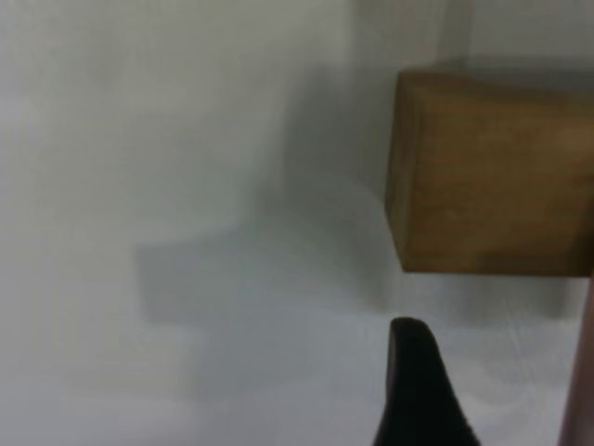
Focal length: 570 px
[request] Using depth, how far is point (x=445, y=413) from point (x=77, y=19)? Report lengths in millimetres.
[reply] About 111 mm apart.
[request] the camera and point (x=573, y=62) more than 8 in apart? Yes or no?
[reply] No
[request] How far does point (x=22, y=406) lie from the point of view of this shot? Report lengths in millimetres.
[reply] Roughly 170 mm from the viewpoint.
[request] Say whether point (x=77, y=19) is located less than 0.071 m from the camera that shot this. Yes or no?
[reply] No
